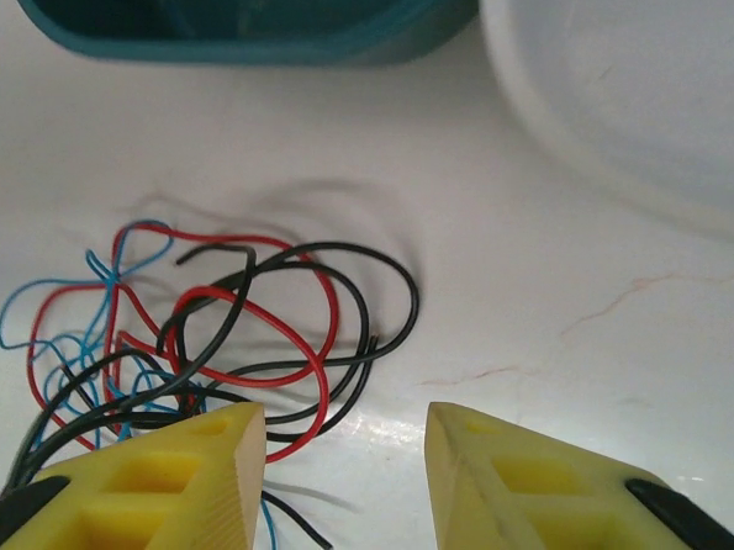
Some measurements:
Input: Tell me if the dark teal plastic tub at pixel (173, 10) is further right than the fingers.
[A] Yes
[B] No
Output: [B]
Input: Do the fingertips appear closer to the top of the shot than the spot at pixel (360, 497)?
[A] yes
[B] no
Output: [A]
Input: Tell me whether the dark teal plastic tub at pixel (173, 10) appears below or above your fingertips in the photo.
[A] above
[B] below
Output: [A]
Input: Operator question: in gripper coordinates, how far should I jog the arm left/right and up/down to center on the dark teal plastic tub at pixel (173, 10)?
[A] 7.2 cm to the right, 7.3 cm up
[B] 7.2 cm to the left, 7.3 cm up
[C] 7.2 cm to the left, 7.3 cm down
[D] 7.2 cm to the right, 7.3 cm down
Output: [B]
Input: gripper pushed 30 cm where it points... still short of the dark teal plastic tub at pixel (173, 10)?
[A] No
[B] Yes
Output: [A]
